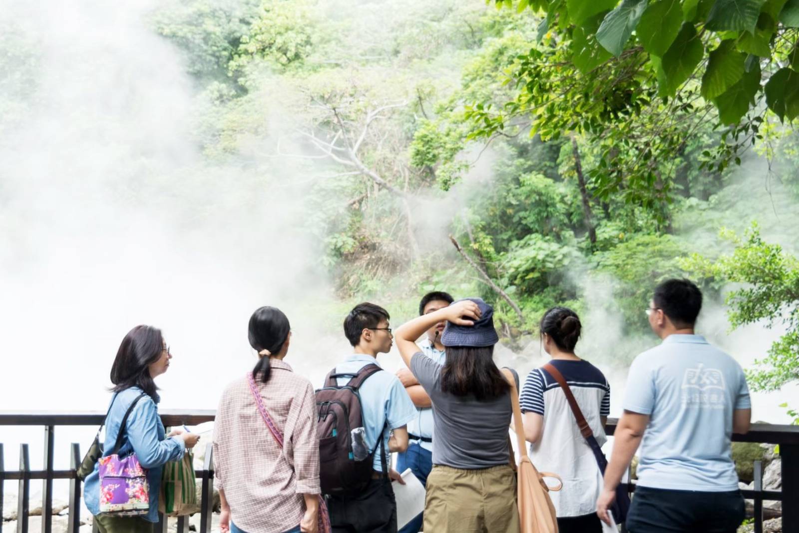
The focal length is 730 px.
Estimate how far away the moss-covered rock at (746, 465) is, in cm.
627.7
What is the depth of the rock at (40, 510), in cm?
677.0
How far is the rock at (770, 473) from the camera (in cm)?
700.8
